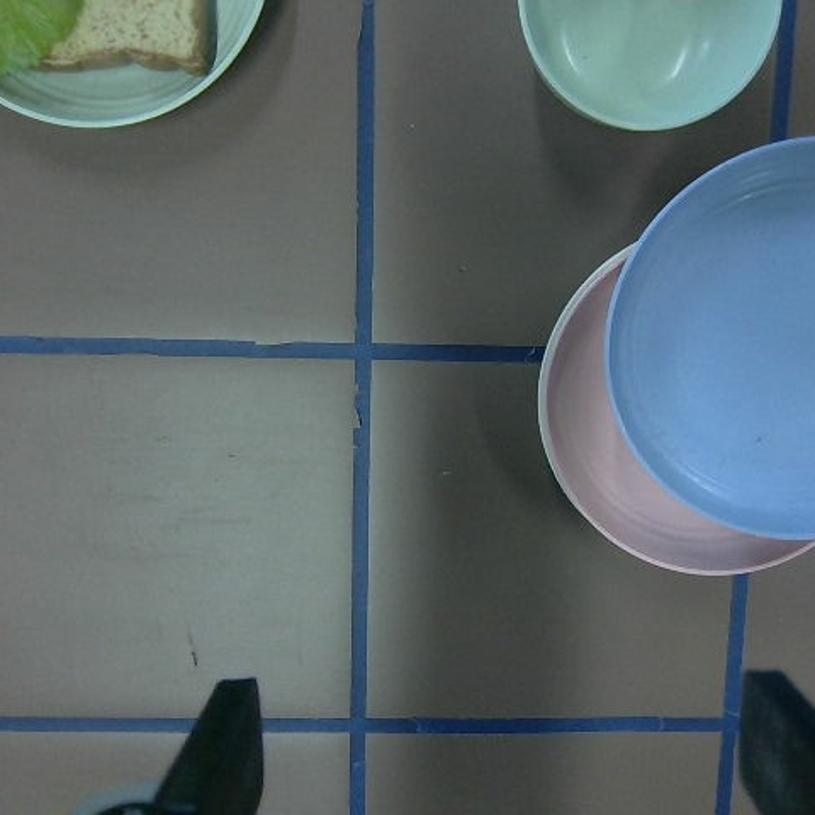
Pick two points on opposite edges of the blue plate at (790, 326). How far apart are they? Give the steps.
Real size ≈ 19.6 cm
Edge pixels: (789, 141), (789, 537)
Apparent size = 537 - 141 = 396 px
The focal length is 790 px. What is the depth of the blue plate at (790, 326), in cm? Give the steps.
Distance from the camera = focal length * real size / apparent size = 790 * 19.6 / 396 = 39.1 cm
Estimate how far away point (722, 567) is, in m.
0.47
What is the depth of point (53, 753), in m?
0.50
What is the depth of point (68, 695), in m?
0.49
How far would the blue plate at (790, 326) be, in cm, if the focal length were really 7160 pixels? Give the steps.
Distance from the camera = focal length * real size / apparent size = 7160 * 19.6 / 396 = 354.4 cm
